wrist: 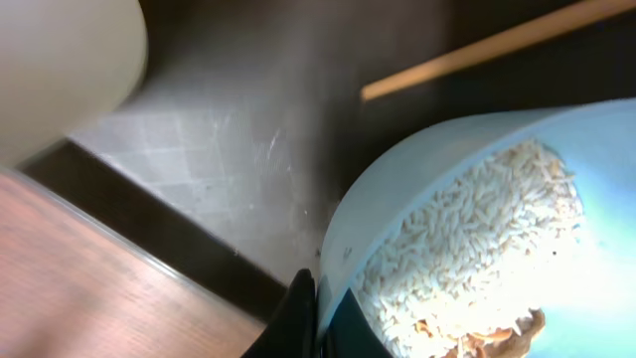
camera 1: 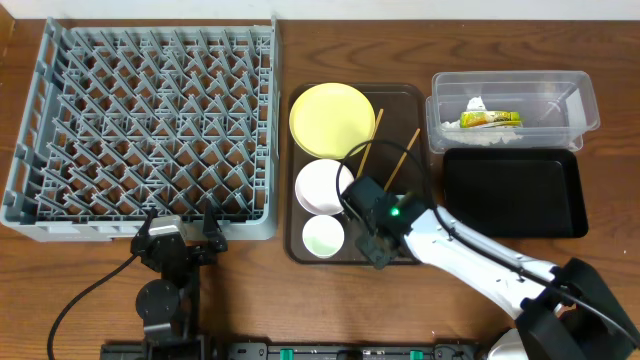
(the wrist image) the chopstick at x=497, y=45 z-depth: 10.8 centimeters.
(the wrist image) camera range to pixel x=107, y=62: 10.6 centimeters.
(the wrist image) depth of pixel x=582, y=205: 12.1 centimeters.
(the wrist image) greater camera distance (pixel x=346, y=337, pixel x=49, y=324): Pixel x=49, y=324.
